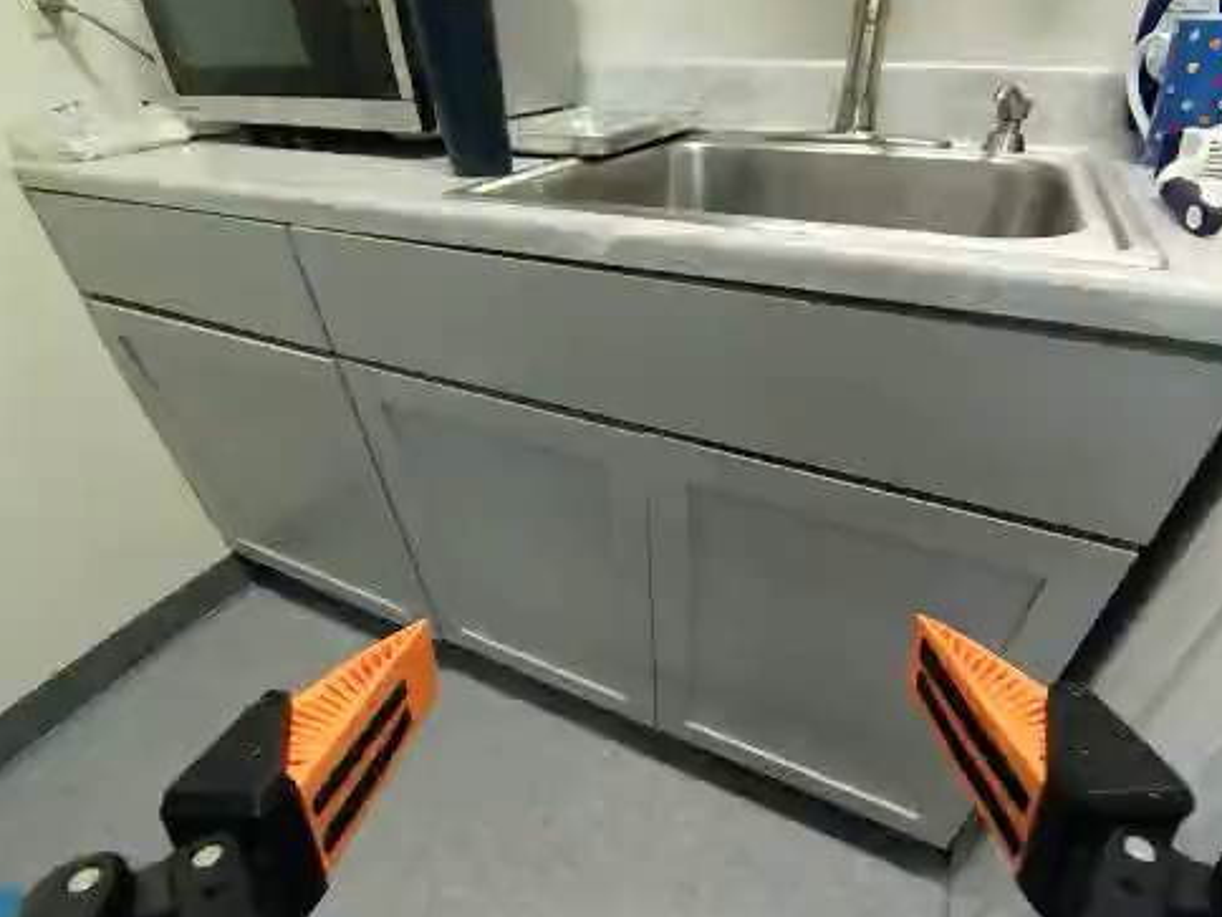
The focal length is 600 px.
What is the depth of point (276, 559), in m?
1.109
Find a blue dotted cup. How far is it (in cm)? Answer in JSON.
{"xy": [1218, 49], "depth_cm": 54.6}
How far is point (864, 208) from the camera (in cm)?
77.8
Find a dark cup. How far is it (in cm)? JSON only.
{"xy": [450, 16], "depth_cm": 55.9}
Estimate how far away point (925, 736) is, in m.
0.637
